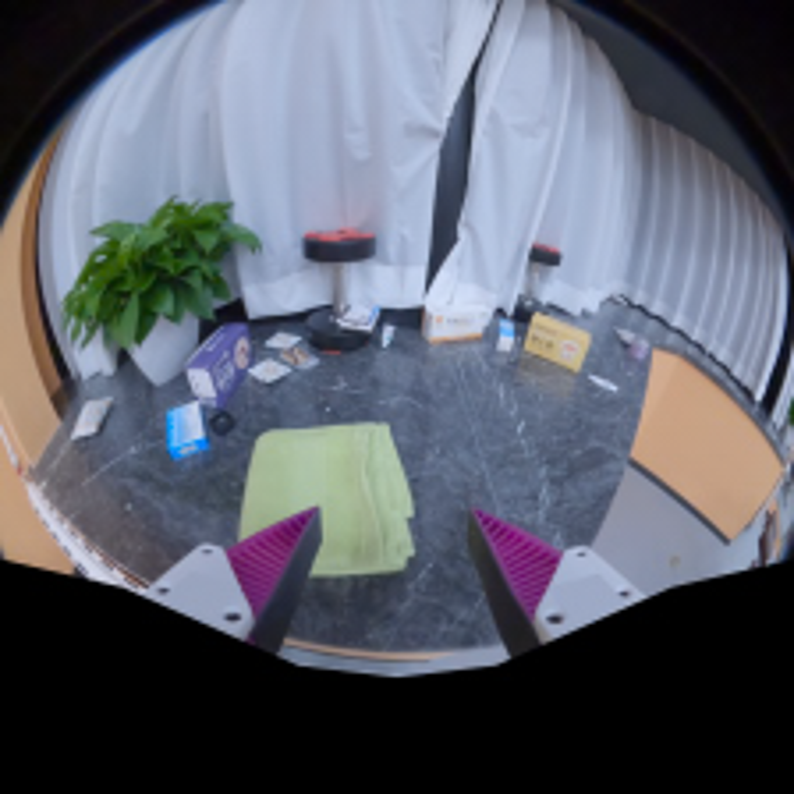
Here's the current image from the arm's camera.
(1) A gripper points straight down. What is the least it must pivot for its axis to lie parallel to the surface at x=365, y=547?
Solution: 84°
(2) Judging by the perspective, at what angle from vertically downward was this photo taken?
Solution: 51°
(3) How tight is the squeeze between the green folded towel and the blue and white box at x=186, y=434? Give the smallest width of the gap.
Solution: 0.11 m
